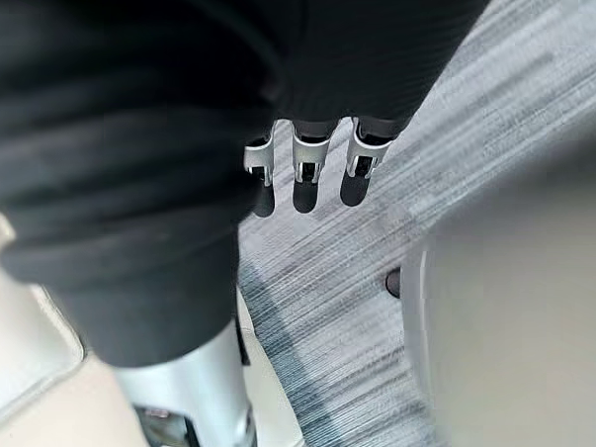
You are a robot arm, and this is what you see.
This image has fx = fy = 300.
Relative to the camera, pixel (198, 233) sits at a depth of 60 millimeters.
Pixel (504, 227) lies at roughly 141 millimeters from the camera.
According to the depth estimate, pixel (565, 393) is 109 millimeters from the camera.
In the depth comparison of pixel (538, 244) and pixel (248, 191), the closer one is pixel (248, 191).
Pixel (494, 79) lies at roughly 551 millimeters from the camera.
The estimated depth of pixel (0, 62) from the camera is 38 millimeters.
